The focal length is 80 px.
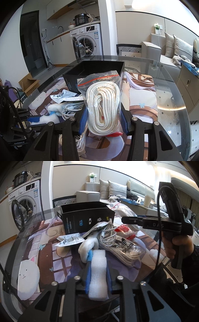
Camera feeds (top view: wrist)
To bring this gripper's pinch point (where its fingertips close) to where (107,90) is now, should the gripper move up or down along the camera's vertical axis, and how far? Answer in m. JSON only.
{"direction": "up", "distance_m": 0.029}

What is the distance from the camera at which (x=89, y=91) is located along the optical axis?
115 mm

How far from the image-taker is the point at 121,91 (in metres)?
0.233

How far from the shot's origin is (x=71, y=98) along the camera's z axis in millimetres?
157

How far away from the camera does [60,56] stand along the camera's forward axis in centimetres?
165.9

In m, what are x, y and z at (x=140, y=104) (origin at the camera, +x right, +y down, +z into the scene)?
(0.100, 0.052, 0.185)

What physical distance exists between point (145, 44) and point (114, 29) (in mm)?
661

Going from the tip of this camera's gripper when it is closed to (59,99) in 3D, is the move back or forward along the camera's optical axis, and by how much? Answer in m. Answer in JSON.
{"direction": "forward", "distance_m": 0.054}

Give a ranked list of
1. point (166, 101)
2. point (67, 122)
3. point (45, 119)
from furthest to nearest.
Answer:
point (166, 101), point (45, 119), point (67, 122)

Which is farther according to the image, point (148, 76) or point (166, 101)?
point (148, 76)

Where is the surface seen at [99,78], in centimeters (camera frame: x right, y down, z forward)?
(-0.6, -1.3, 13.3)

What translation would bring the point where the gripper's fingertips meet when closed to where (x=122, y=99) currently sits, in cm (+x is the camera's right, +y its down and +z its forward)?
(5.5, 0.3, 7.9)

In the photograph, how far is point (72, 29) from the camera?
1.072 metres

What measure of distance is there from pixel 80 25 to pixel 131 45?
1063mm

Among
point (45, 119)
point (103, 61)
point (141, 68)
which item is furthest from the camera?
point (141, 68)

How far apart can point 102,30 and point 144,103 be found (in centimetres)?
115.9

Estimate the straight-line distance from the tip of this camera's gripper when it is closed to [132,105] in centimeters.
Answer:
9.8

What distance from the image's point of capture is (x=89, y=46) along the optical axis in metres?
1.137

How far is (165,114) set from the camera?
0.465ft

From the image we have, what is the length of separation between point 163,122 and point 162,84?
17.8 centimetres

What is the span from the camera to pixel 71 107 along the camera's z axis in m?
0.158

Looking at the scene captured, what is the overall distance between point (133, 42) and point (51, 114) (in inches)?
65.88

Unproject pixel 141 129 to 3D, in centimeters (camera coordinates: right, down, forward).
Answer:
(3.7, 4.3, 5.8)

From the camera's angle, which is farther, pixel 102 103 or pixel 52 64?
pixel 52 64

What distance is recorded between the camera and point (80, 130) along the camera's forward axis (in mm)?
65

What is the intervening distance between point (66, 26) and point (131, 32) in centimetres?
176.4
